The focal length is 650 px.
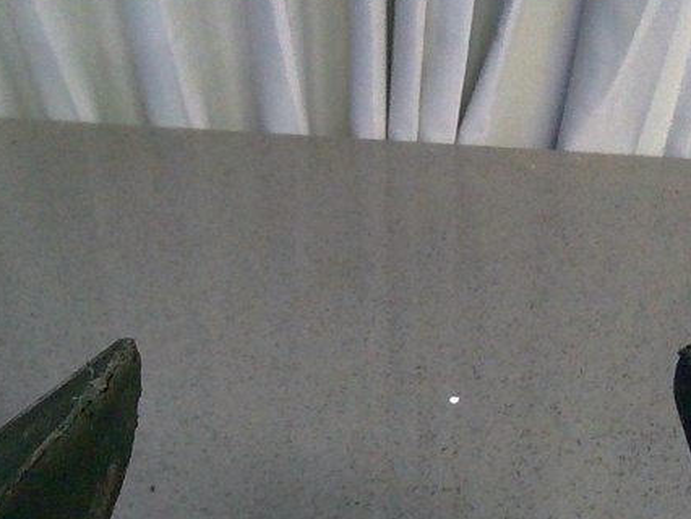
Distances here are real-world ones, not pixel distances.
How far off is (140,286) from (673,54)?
489mm

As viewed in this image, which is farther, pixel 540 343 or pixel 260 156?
pixel 260 156

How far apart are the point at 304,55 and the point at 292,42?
22mm

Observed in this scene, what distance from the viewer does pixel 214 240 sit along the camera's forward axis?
0.54m

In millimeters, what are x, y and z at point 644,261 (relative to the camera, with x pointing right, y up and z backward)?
(229, -2, -490)

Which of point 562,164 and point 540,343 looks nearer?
point 540,343

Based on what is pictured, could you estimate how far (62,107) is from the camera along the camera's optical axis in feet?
2.48

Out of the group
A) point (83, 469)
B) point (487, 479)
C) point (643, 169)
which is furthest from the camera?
point (643, 169)

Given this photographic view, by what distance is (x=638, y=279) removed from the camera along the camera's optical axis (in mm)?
474

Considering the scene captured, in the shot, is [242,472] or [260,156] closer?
[242,472]

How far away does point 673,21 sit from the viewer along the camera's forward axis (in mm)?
526

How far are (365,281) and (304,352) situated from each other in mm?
85

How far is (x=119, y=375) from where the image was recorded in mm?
91

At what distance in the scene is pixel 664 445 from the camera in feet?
1.17

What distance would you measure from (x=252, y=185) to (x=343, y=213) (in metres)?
0.10

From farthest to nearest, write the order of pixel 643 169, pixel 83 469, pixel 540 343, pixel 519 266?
pixel 643 169
pixel 519 266
pixel 540 343
pixel 83 469

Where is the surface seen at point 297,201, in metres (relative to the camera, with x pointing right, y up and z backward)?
(-0.043, 0.053, -0.585)

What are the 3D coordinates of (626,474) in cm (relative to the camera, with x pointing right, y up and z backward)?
(14.7, -11.2, -34.2)

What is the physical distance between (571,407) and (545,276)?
0.419ft

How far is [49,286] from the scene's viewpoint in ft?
1.62

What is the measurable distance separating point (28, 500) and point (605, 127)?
0.63 m

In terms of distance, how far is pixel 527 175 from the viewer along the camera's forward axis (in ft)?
1.99

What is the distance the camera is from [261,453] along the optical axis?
361mm
